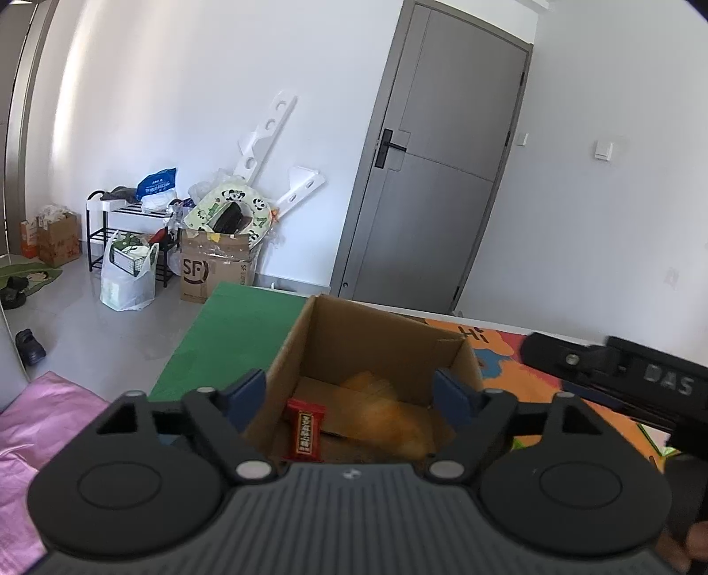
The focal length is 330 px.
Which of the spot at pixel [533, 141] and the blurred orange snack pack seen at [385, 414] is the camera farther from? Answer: the spot at pixel [533, 141]
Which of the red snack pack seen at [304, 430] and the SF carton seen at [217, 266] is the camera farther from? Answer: the SF carton
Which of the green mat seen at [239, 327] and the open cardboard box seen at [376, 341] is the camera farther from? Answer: the green mat
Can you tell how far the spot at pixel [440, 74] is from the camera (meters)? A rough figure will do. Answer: 1.51 meters
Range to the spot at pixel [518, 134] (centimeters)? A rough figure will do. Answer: 160 centimeters
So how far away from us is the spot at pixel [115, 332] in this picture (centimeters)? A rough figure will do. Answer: 127 centimeters
